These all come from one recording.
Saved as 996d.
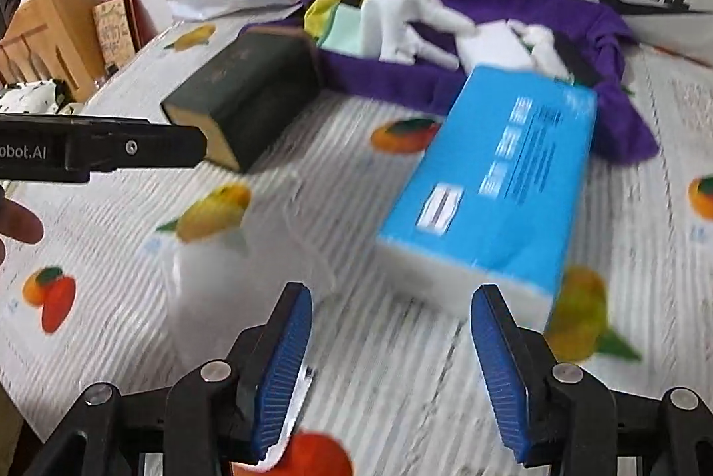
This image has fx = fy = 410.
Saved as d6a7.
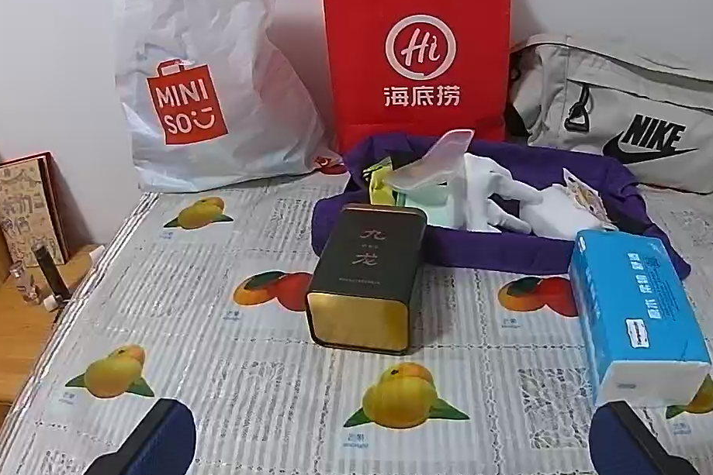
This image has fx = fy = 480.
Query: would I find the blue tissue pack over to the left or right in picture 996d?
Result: right
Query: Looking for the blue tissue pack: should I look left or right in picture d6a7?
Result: right
